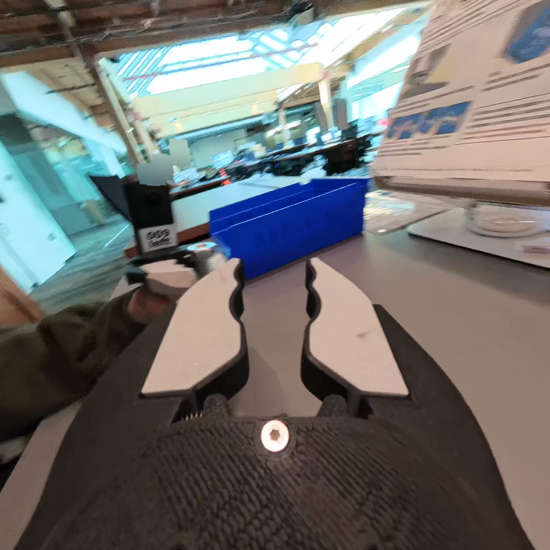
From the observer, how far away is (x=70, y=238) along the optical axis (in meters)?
4.740

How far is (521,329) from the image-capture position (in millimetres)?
204

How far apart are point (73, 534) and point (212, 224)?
1.757 feet

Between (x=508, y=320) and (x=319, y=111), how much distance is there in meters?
3.046

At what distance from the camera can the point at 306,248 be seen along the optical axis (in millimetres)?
432

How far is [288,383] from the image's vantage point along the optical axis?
213 millimetres

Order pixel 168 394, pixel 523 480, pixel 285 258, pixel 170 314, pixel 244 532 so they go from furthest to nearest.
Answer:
pixel 285 258, pixel 523 480, pixel 170 314, pixel 168 394, pixel 244 532

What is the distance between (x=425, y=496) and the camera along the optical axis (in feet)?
0.138

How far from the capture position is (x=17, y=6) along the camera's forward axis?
3.065 metres

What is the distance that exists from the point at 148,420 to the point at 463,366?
230mm

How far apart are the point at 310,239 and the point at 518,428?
33.6cm

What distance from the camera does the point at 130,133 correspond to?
441.5 cm

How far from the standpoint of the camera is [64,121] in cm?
464.2

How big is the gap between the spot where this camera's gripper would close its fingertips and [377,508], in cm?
11.6

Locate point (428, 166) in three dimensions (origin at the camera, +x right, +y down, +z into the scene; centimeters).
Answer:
(20.5, -14.5, 30.7)

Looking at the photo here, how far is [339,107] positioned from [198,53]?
4249 millimetres

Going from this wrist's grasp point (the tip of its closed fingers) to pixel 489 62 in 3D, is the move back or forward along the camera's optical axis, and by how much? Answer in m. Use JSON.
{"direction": "forward", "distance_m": 0.116}

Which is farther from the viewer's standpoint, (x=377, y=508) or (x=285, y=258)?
(x=285, y=258)

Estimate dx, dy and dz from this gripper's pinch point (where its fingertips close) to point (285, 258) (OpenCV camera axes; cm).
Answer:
(1.8, -2.2, 27.8)

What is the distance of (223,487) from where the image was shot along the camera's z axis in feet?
0.140

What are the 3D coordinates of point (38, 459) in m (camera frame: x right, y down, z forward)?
(-0.212, 0.165, 0.207)

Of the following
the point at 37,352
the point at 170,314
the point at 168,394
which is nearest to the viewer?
the point at 168,394

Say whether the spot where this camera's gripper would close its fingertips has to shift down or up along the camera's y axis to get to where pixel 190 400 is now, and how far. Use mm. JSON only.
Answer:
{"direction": "down", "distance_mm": 42}

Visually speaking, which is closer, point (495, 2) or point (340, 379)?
point (340, 379)

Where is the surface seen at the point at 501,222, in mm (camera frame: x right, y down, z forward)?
(345, -80, 352)

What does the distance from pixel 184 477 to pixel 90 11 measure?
5.730 m

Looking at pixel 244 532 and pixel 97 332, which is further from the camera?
pixel 97 332
